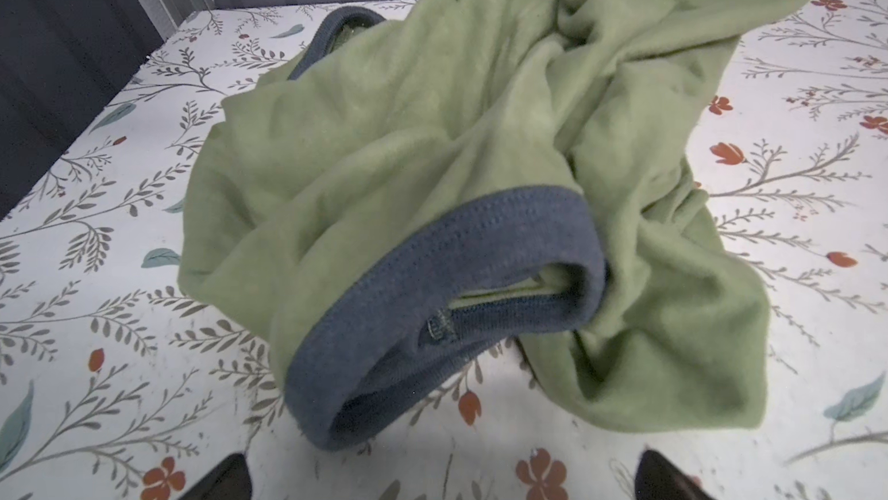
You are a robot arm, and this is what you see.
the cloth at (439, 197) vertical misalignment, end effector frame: 5.8 cm up
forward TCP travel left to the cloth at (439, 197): 2.4 cm
